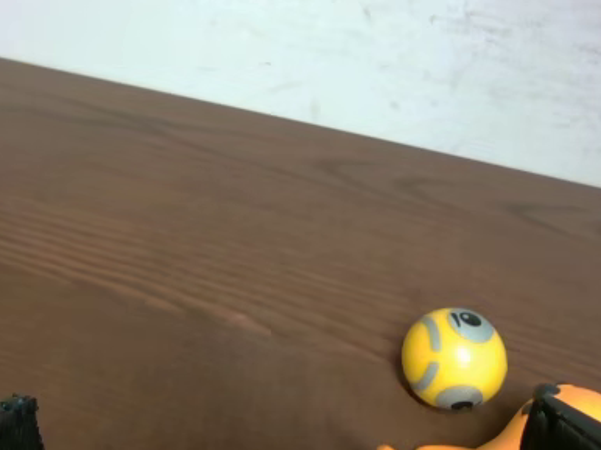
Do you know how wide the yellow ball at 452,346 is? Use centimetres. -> 5.6
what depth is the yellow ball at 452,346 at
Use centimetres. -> 27.3
